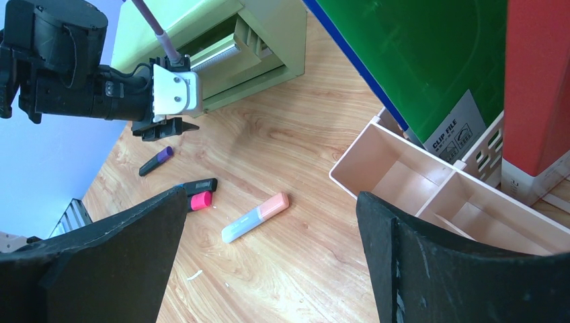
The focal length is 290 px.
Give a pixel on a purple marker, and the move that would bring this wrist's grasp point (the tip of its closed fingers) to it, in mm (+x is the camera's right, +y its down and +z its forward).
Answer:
(155, 159), offset (-263, -18, 462)

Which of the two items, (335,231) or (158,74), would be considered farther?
(335,231)

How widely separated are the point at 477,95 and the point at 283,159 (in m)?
0.258

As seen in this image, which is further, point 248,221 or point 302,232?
point 248,221

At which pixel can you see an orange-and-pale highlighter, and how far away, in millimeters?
(256,217), 390 millimeters

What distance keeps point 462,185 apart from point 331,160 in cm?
17.2

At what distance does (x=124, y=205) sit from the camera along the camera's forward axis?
0.648 meters

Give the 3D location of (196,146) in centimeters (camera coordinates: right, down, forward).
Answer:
(-16.9, -2.7, 57.1)

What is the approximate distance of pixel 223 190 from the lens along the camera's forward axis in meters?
0.473

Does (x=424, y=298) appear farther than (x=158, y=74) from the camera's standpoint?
No

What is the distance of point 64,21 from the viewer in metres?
0.244

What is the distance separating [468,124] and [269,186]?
26.3cm

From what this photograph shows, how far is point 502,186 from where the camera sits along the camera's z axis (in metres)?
0.224

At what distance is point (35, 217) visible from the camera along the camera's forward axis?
78.8 centimetres

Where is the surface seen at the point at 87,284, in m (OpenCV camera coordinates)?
(-0.052, 0.033, 0.076)

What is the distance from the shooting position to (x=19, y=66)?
0.266 m

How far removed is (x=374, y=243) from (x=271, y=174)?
31.2 centimetres

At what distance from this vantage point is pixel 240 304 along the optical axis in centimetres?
36.9

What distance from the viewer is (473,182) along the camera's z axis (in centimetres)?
19.8
